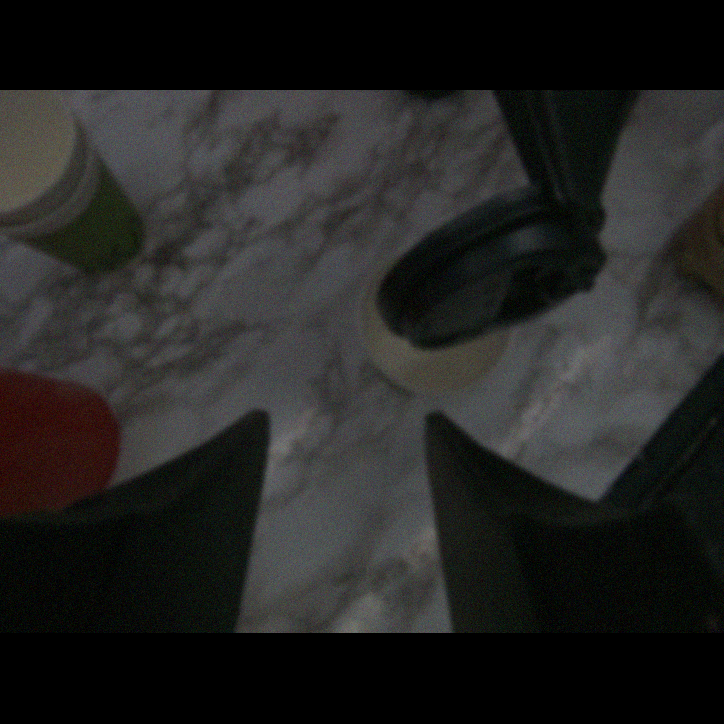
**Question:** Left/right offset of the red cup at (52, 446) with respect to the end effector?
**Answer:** Left 17.4 centimetres

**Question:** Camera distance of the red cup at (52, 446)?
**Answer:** 25.3 centimetres

